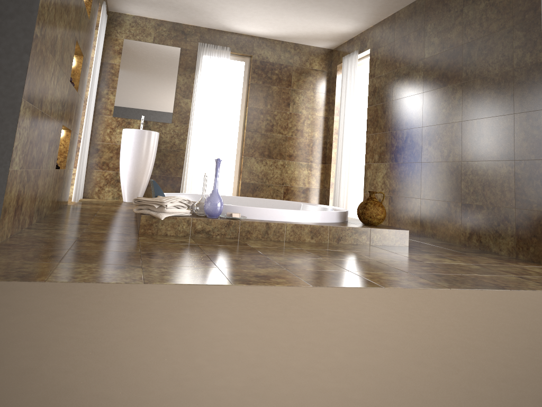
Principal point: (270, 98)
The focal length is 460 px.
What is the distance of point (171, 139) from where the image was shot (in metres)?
6.23

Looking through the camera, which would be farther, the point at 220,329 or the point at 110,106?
the point at 110,106

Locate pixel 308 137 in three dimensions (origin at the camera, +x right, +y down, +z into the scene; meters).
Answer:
(0.56, 0.59, 6.82)

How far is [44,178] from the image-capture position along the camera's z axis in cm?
321

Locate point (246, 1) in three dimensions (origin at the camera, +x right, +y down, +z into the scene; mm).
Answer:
(-296, -1164, 5504)

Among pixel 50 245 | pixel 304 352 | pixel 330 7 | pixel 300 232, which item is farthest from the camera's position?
pixel 330 7

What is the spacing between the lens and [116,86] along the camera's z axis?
6.13 metres

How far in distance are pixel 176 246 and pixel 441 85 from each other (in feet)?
9.94

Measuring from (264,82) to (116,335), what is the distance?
5.67m

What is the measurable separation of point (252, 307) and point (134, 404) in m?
0.72

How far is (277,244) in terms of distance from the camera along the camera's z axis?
301 cm

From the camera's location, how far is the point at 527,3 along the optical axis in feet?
11.6

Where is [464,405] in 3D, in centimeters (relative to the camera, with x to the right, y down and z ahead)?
(39, 62, 92)

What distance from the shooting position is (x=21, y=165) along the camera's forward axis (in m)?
2.49

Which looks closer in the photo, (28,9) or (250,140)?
(28,9)

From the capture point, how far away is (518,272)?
8.87 feet

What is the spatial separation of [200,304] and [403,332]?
2.08ft

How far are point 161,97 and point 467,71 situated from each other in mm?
3923

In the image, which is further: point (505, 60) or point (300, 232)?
point (505, 60)

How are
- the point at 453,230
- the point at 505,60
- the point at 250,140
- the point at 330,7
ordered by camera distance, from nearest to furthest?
the point at 505,60 < the point at 453,230 < the point at 330,7 < the point at 250,140

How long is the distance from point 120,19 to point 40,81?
3802mm

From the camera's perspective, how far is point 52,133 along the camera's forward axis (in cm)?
326

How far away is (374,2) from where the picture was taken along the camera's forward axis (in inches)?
205
